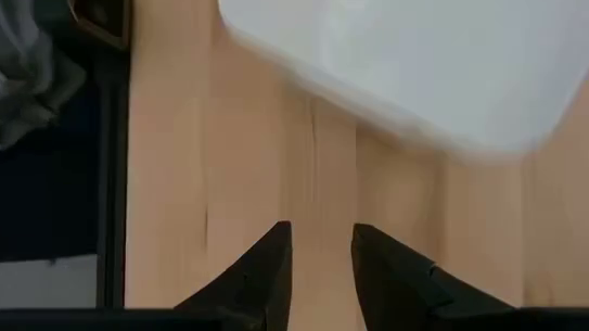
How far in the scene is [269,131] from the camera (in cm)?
22.1

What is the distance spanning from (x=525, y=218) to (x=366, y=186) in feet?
0.295

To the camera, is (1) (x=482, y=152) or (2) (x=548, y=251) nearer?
(1) (x=482, y=152)

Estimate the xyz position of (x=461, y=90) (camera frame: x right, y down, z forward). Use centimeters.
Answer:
(6.1, -2.7, 12.9)

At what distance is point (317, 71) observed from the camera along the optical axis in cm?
13.7

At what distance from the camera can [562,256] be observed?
0.192 m

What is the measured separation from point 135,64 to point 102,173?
7.6 cm

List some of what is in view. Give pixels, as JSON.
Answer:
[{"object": "white basket", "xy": [436, 52]}]

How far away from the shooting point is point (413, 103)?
13.1 centimetres

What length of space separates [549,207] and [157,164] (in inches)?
9.28

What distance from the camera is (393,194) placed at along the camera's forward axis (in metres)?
0.207

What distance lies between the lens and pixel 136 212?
230mm

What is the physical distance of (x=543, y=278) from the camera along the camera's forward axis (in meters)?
0.192

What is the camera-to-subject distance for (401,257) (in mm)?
79

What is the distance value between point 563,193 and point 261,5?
0.188m

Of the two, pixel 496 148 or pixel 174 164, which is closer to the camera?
pixel 496 148

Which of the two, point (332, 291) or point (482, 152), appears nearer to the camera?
point (482, 152)

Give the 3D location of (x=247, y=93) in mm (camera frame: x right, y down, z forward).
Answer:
(-30, -45, 224)
